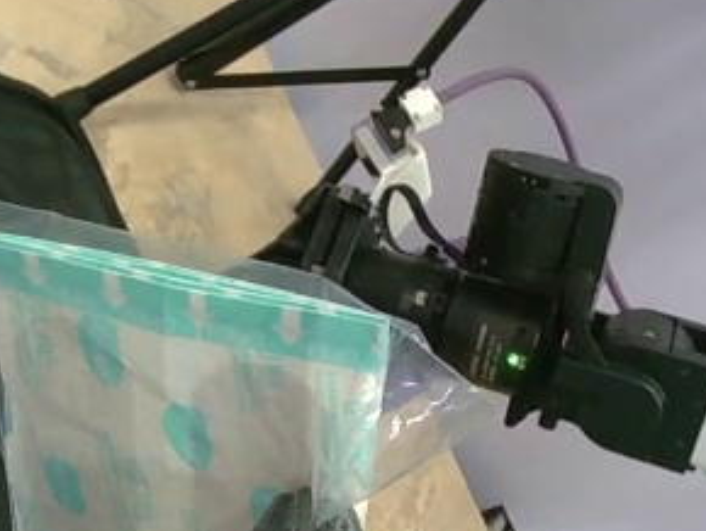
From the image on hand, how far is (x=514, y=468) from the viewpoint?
2.751ft

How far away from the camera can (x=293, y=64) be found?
2.731 ft

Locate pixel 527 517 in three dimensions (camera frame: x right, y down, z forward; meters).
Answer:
(0.159, 0.229, 0.845)

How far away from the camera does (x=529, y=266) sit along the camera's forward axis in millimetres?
456

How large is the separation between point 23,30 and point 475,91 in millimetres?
369

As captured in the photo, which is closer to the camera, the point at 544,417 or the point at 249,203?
the point at 544,417

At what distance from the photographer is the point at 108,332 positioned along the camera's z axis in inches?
5.64

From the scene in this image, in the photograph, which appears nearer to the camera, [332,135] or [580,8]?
[580,8]

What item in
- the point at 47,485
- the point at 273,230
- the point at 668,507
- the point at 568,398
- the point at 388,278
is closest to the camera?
the point at 47,485

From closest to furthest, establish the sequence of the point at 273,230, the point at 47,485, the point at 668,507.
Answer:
the point at 47,485
the point at 273,230
the point at 668,507

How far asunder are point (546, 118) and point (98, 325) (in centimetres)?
66.6

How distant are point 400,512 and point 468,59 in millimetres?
363

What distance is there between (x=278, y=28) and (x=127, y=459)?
51.4cm

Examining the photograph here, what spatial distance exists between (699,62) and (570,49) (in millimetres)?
97

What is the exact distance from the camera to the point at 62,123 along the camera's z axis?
47.7 centimetres

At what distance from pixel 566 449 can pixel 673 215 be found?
0.222m

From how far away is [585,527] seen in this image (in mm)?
827

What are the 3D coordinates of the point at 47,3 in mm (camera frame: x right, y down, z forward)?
(-181, -154, 581)

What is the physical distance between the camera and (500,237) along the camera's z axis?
0.458 metres

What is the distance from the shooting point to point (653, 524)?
80.5cm

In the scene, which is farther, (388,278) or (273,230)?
(273,230)

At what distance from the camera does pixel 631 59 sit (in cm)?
73.7

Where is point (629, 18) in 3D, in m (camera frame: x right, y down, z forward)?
(0.209, -0.185, 0.732)
